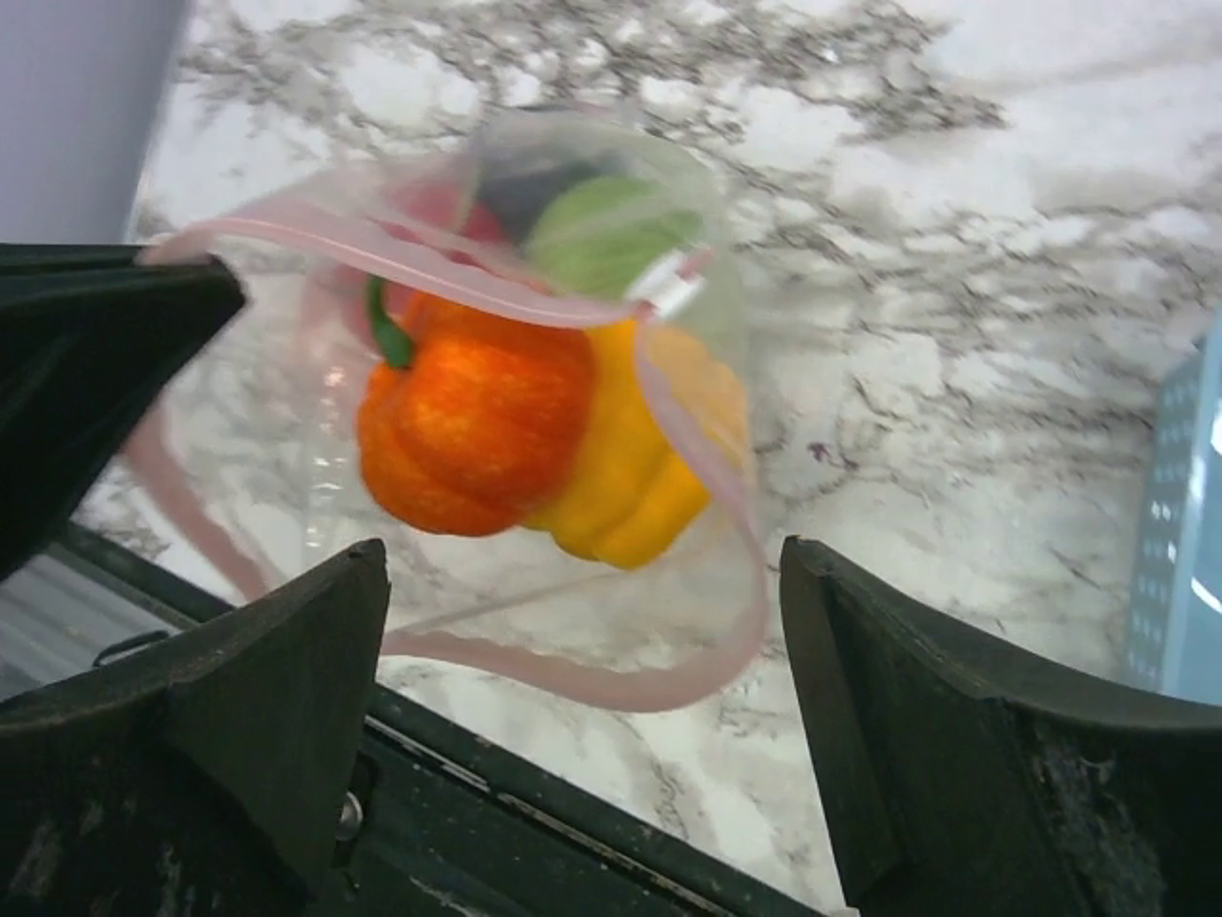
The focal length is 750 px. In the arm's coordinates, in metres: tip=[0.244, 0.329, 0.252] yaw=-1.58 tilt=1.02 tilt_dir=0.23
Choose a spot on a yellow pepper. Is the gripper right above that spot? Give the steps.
Yellow pepper: at (631, 497)
Going straight down, the gripper lands at: (784, 549)
Offset right in the picture ≈ -0.023 m
Offset up in the picture ≈ 0.018 m
Picture right, in the arm's axes = (cos(yaw), sin(yaw)) = (cos(-1.58), sin(-1.58)) = (-0.009, -1.000)
Picture up, in the arm's axes = (-sin(yaw), cos(yaw)) = (1.000, -0.009)
Move = offset right × picture right + offset up × picture up = -0.023 × (-0.009, -1.000) + 0.018 × (1.000, -0.009) = (0.018, 0.023) m
New position = tip + move = (0.244, 0.329) + (0.018, 0.023) = (0.262, 0.352) m
Length of the move = √(0.018² + 0.023²) = 0.029 m
Lined up (within 0.02 m)? 0.029 ≥ 0.02, so no
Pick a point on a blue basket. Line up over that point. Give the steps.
Blue basket: at (1173, 640)
Going straight down, the gripper lands at: (784, 549)
Offset right in the picture ≈ 0.136 m
Offset up in the picture ≈ -0.032 m
Picture right, in the arm's axes = (cos(yaw), sin(yaw)) = (cos(-1.58), sin(-1.58)) = (-0.009, -1.000)
Picture up, in the arm's axes = (-sin(yaw), cos(yaw)) = (1.000, -0.009)
Move = offset right × picture right + offset up × picture up = 0.136 × (-0.009, -1.000) + (-0.032) × (1.000, -0.009) = (-0.033, -0.136) m
New position = tip + move = (0.244, 0.329) + (-0.033, -0.136) = (0.211, 0.193) m
Length of the move = √((-0.033)² + (-0.136)²) = 0.140 m
Lined up to begin with (within 0.02 m)? 0.140 ≥ 0.02, so no
